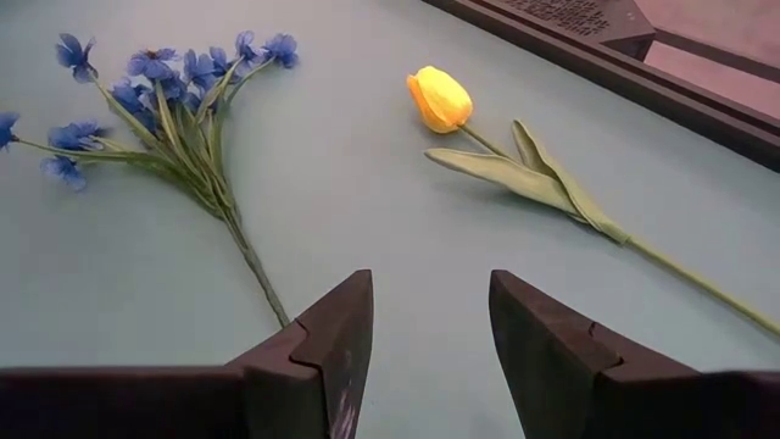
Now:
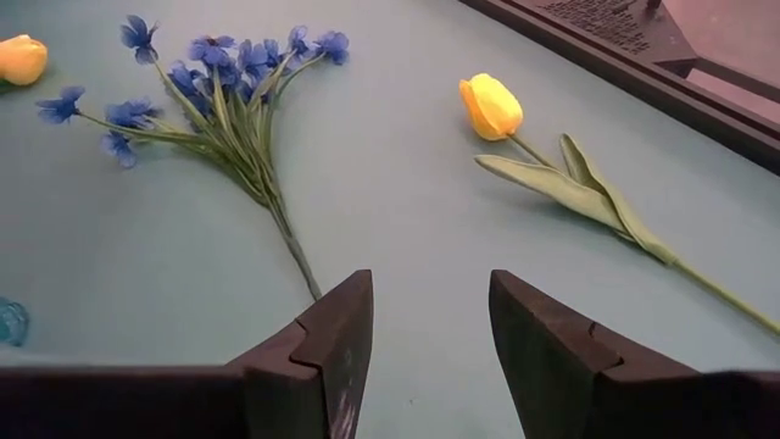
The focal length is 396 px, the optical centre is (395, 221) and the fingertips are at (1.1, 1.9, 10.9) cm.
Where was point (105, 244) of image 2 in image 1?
[56, 272]
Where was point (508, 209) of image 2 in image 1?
[463, 201]
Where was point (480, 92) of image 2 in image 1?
[427, 85]
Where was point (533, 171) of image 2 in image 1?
[483, 161]
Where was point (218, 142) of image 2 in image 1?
[168, 157]
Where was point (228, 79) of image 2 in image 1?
[173, 93]
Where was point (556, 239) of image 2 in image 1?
[511, 227]
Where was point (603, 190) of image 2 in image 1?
[554, 175]
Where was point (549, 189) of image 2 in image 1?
[500, 178]
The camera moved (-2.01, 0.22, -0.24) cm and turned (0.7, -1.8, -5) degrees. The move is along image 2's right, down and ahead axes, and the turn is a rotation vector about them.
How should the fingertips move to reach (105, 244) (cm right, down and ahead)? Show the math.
Match in image 1: (56, 272)
Lens distortion: small
Corrected for the turn = (56, 272) rotated by (-0.7, 1.8, 5) degrees = (73, 247)
Shift in x = 73 - 105 = -32 px
Pixels from centre = 73 - 395 = -322 px
Depth = (focal length × move right - pixels from centre × move ahead) / shift = (396 × (-2.01) - (-322) × (-0.24)) / (-32) = (-795.96 - 77.28) / (-32) = -873.24 / (-32) = 27.3 cm
Right of the camera ≈ -20.3 cm
Down from the camera ≈ 1.6 cm
Offset = (right, down, depth) - fingertips = (-20.3, 1.6, 27.3) - (1.1, 1.9, 10.9) = (-21.4, -0.3, 16.4) cm
Is that point where the fingertips would close? no
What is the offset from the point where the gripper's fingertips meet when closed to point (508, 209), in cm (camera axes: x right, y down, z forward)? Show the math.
Match in image 1: (463, 201)
Lens distortion: small
Corrected for the turn = (463, 201) rotated by (-0.7, 1.8, 5) degrees = (477, 212)
Shift in x = 477 - 508 = -31 px
Pixels from centre = 477 - 395 = 82 px
Depth = (focal length × move right - pixels from centre × move ahead) / shift = (396 × (-2.01) - 82 × (-0.24)) / (-31) = (-795.96 - (-19.68)) / (-31) = -776.28 / (-31) = 25.0 cm
Right of the camera = (x - centre x) × depth / focal length = (508 - 395) × 25.0 / 396 = 7.1 cm
Down from the camera = (y - centre y) × depth / focal length = (209 - 221) × 25.0 / 396 = -0.8 cm
Offset = (right, down, depth) - fingertips = (7.1, -0.8, 25.0) - (1.1, 1.9, 10.9) = (6.0, -2.7, 14.1) cm
Is that point where the fingertips would close? no
